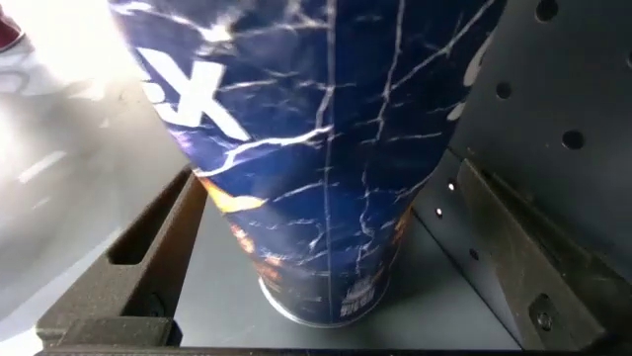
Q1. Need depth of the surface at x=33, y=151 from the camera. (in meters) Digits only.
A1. 0.227

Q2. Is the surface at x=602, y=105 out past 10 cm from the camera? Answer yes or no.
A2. No.

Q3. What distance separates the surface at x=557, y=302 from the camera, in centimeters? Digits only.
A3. 7.4

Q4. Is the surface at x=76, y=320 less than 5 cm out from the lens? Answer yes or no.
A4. No.

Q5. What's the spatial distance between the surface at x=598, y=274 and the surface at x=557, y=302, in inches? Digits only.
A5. 0.4

